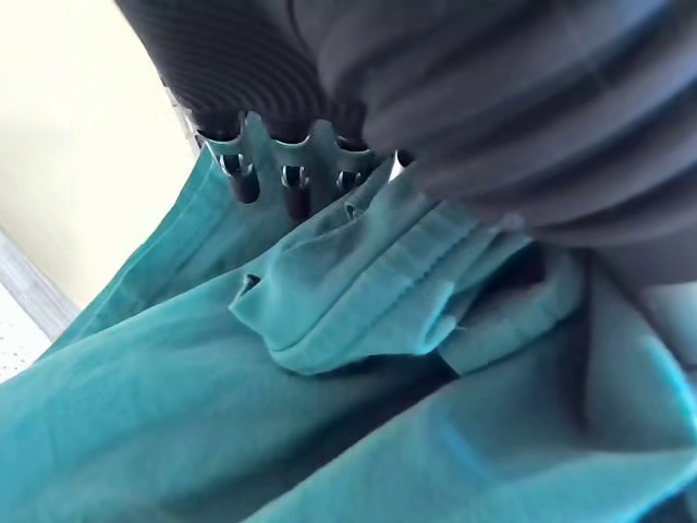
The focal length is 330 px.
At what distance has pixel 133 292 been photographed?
13.1cm

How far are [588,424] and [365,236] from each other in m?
0.062

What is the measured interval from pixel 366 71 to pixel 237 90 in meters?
0.043

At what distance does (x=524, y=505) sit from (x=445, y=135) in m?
0.071

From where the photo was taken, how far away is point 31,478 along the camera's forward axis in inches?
3.17

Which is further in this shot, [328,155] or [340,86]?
[328,155]

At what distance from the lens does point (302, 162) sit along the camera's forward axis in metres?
0.131

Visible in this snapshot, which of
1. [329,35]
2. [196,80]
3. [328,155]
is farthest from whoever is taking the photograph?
[328,155]

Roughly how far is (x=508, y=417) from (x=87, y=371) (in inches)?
4.13

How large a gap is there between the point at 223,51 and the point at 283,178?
0.059 metres

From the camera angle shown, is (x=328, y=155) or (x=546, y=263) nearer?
(x=546, y=263)

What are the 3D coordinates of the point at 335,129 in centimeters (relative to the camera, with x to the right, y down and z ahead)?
(-0.6, -4.0, 9.3)

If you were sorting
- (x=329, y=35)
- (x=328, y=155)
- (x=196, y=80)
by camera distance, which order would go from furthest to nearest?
(x=328, y=155) > (x=196, y=80) > (x=329, y=35)

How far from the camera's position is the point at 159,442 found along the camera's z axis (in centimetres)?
8.5

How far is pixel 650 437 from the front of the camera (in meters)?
0.059

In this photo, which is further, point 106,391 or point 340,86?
point 106,391

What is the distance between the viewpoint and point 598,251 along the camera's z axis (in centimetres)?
6.2

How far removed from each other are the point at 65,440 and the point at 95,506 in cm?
1.9

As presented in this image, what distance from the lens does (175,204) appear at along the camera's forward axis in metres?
0.137

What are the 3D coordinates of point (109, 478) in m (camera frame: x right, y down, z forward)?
(-0.065, 0.054, 0.086)

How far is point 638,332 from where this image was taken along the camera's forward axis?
0.063 m

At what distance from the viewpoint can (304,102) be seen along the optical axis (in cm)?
8.1

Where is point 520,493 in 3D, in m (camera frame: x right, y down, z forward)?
(0.032, 0.044, 0.066)
